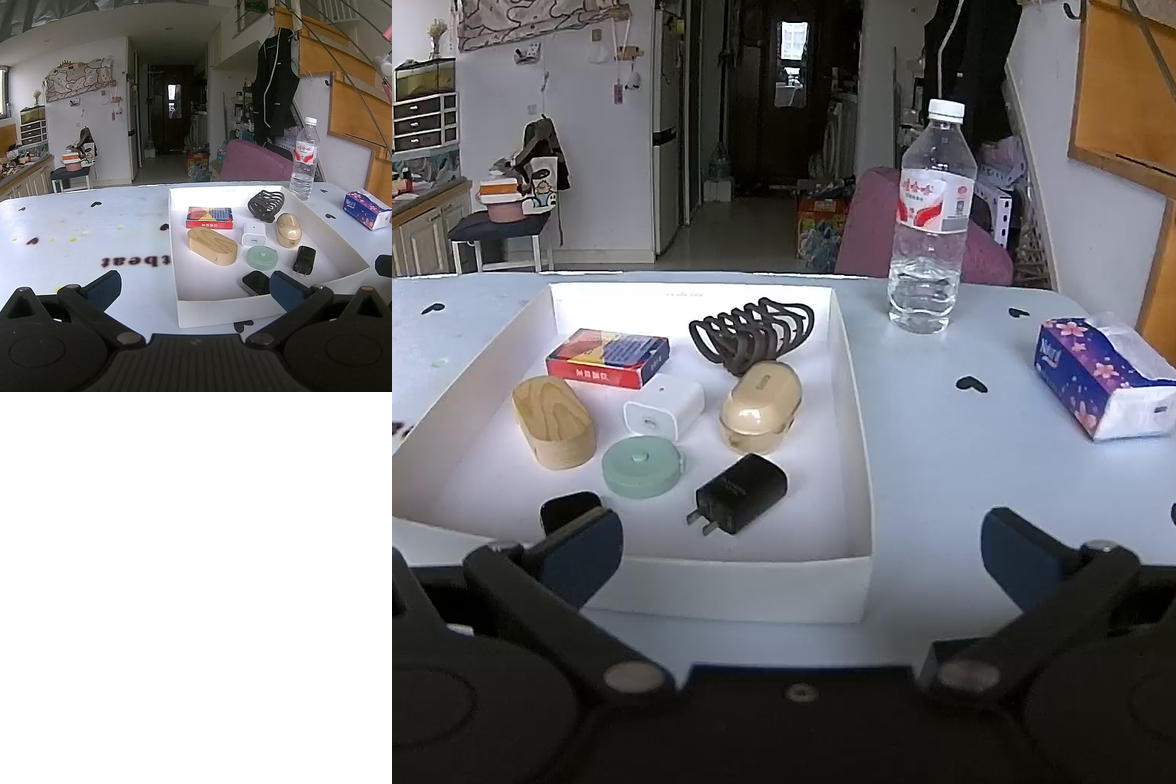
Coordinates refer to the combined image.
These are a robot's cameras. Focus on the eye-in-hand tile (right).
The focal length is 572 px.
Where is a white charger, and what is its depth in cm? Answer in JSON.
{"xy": [664, 415], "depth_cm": 36.7}
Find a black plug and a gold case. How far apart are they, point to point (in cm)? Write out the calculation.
Black plug: at (740, 491), depth ≈ 30.7 cm
Gold case: at (760, 408), depth ≈ 35.7 cm
Offset across the image ≈ 4.3 cm
Depth offset = 35.7 - 30.7 = 5.0 cm
Total distance = √(offset across the image² + depth offset²) = √(4.3² + 5.0²) = 6.6 cm
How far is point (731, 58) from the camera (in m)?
3.937
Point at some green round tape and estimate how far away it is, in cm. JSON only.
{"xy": [642, 466], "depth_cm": 33.4}
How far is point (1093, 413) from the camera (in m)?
0.394
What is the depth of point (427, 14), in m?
2.113
